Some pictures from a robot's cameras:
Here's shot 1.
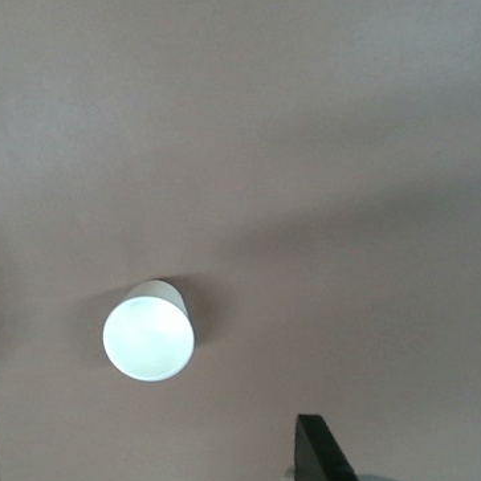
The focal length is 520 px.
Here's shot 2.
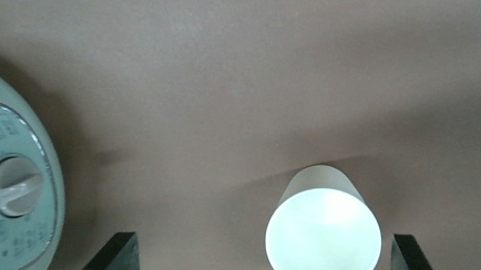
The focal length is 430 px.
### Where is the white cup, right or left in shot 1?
left

